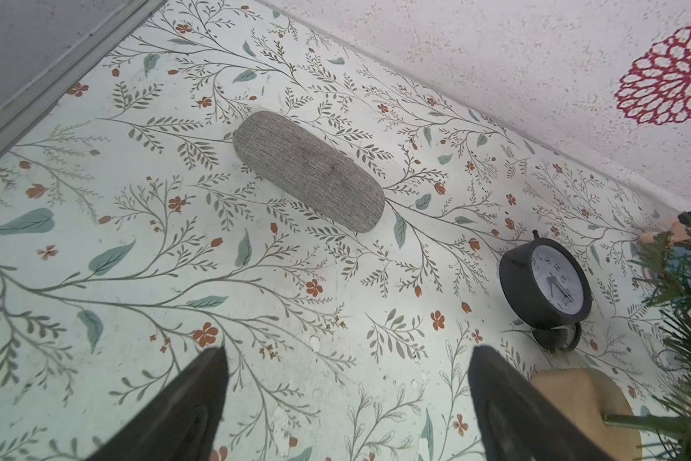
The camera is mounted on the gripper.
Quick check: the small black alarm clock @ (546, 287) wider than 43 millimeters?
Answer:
Yes.
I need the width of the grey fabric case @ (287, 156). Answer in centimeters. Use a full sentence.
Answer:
The grey fabric case @ (287, 156) is roughly 5.8 centimeters across.
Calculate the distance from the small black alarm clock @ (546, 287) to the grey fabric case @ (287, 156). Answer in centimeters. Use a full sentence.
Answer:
The vector from the small black alarm clock @ (546, 287) to the grey fabric case @ (287, 156) has a length of 28.5 centimeters.
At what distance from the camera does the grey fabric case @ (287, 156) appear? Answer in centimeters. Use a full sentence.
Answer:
The camera sees the grey fabric case @ (287, 156) at a depth of 28.3 centimeters.
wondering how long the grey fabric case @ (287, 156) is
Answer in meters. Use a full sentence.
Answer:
The longest measurement of the grey fabric case @ (287, 156) is around 0.154 meters.
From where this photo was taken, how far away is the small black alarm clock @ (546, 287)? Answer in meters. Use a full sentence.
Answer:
Looking through the camera, the small black alarm clock @ (546, 287) is about 0.310 meters away.
